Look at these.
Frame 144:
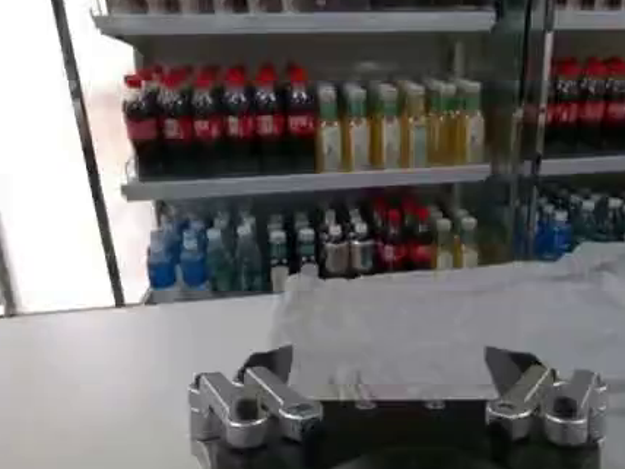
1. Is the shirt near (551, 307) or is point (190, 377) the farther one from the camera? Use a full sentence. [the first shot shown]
Ranking the shirt near (551, 307) and point (190, 377) by depth, the farther comes out as the shirt near (551, 307).
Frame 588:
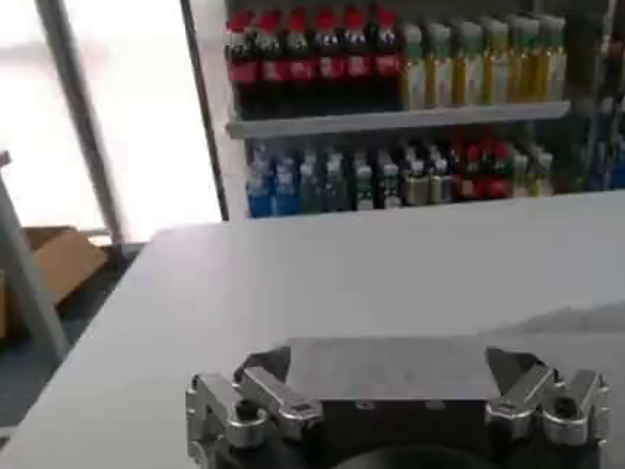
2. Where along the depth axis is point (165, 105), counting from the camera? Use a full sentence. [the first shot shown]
The camera sees point (165, 105) at a depth of 112.6 centimetres.
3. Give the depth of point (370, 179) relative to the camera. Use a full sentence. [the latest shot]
From the lens, point (370, 179) is about 131.9 centimetres away.
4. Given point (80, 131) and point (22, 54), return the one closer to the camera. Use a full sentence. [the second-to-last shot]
Weighing point (80, 131) against point (22, 54) for camera distance, the nearer is point (80, 131).
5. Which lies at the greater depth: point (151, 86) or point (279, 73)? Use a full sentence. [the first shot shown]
Between point (151, 86) and point (279, 73), the object deeper in the scene is point (279, 73).
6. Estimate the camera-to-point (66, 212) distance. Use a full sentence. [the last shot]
The distance from the camera to point (66, 212) is 213.1 centimetres.
